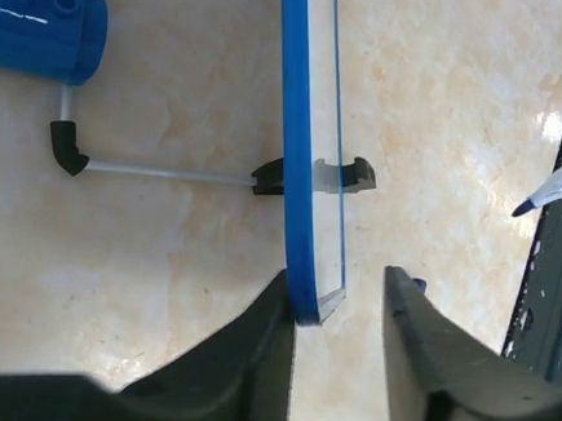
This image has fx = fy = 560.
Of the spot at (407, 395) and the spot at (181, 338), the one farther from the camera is the spot at (181, 338).
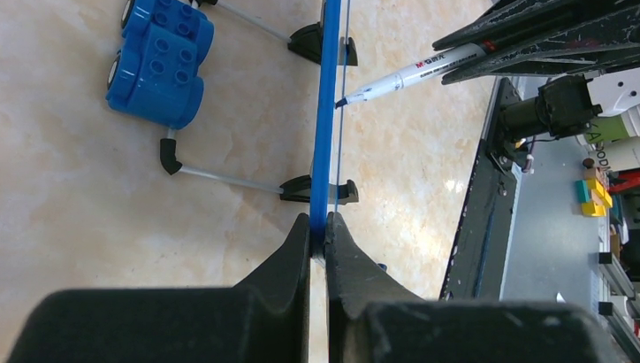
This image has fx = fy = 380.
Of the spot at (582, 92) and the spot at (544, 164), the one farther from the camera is the spot at (544, 164).
